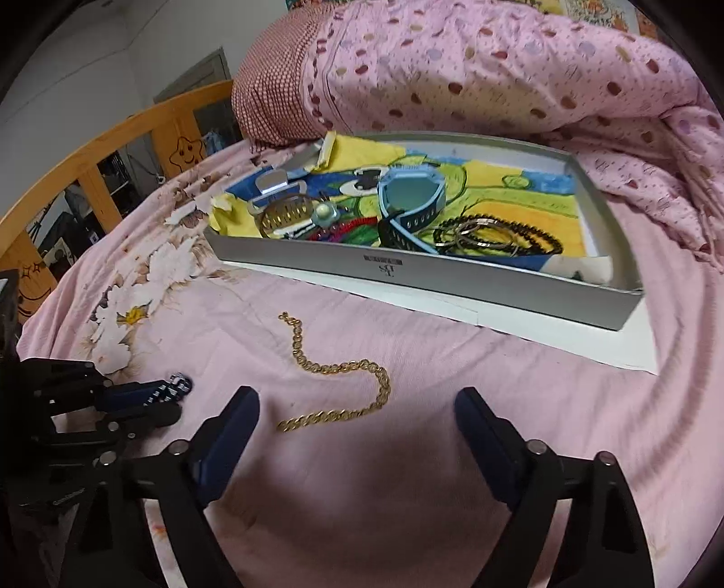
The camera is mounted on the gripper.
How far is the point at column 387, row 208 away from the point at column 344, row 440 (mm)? 162 millimetres
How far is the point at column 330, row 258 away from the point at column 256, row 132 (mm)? 466 millimetres
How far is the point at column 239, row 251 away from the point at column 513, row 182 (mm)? 289 millimetres
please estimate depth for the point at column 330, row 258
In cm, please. 18.1 centimetres
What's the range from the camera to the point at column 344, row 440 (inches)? 4.7 inches
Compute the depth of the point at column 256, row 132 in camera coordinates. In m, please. 0.449 metres
